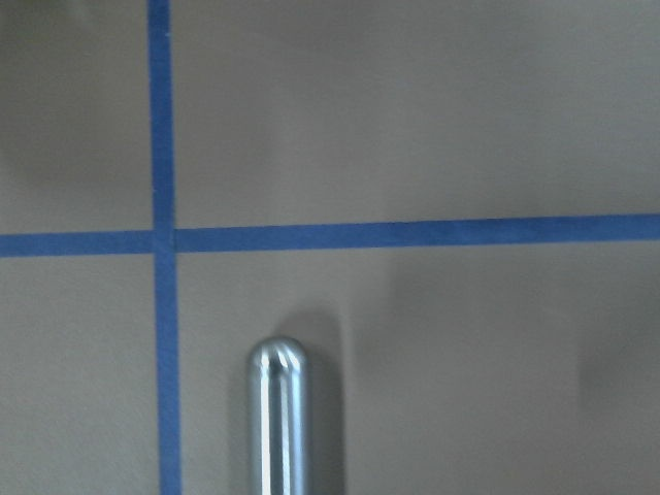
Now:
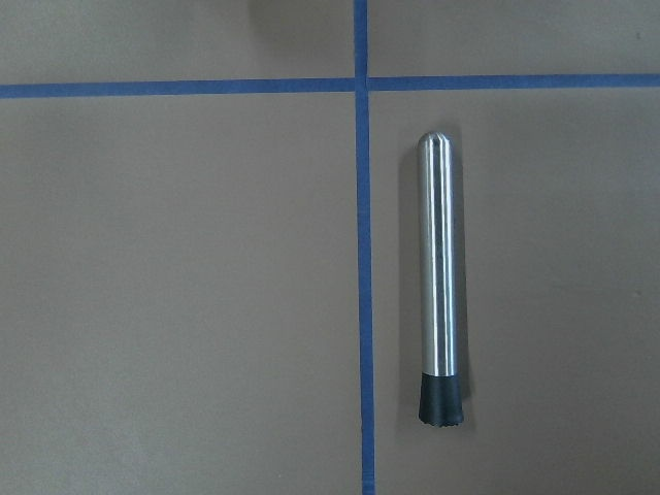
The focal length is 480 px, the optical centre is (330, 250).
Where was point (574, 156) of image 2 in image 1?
[566, 378]
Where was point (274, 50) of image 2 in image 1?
[25, 185]
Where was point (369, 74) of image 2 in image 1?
[177, 224]
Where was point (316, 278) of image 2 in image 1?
out of view
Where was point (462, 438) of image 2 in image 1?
out of view
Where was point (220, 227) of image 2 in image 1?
out of view
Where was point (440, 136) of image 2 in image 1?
[289, 346]
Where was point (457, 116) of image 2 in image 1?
[333, 297]
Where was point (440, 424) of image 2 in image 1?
out of view
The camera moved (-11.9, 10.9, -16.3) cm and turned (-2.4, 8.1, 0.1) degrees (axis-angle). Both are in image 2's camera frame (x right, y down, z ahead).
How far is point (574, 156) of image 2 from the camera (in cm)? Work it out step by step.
In image 1: (566, 378)
Lens distortion: small
Corrected for the turn = (566, 378) rotated by (2.4, -8.1, -0.1) degrees = (485, 350)
Shift in y = 350 − 156 = 194 px
Pixels from centre = 350 − 250 = 100 px
Depth = (focal length × move down − pixels from centre × move ahead) ÷ shift = (480 × 10.9 − 100 × (-16.3)) ÷ 194 = (5232 − (-1630)) ÷ 194 = 6862 ÷ 194 = 35.4 cm
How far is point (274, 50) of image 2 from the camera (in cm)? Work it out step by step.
In image 1: (25, 185)
Lens distortion: small
Corrected for the turn = (25, 185) rotated by (2.4, -8.1, -0.1) degrees = (-83, 157)
Shift in x = -83 − 274 = -357 px
Pixels from centre = -83 − 330 = -413 px
Depth = (focal length × move right − pixels from centre × move ahead) ÷ shift = (480 × (-11.9) − (-413) × (-16.3)) ÷ (-357) = (-5712 − 6731.9) ÷ (-357) = -12443.9 ÷ (-357) = 34.9 cm
